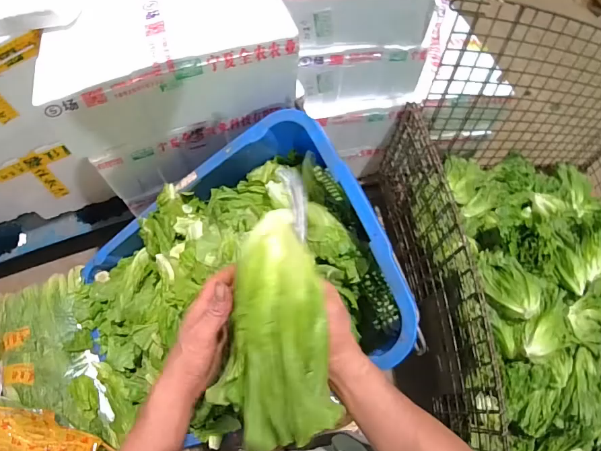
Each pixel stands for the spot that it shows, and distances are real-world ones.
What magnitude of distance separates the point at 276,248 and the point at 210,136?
0.541 m

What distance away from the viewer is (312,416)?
30.4 centimetres

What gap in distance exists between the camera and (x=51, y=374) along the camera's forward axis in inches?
34.48

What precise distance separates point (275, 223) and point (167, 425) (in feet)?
0.738

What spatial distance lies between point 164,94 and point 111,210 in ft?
2.819

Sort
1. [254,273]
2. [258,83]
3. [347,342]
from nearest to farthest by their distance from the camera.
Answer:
1. [254,273]
2. [347,342]
3. [258,83]

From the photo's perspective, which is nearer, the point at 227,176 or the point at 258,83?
the point at 258,83

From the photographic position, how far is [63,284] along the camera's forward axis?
0.991 meters

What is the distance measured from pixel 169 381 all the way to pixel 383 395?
0.727ft

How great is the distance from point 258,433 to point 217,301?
132 millimetres

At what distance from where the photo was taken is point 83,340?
0.861m

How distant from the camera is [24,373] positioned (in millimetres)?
870

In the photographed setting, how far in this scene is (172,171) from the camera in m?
0.905

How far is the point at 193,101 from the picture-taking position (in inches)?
28.49

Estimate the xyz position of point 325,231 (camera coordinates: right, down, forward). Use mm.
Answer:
(42, 10, 691)

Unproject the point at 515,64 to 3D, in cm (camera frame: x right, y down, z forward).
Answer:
(58.4, -44.0, 93.7)

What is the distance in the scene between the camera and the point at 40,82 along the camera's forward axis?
1.959ft

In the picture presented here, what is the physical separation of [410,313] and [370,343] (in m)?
0.200

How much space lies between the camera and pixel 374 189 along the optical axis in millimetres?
1489

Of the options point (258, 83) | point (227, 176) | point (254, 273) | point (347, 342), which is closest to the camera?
point (254, 273)

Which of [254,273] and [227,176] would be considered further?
[227,176]

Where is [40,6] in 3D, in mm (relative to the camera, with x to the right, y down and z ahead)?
(-511, -498, 664)
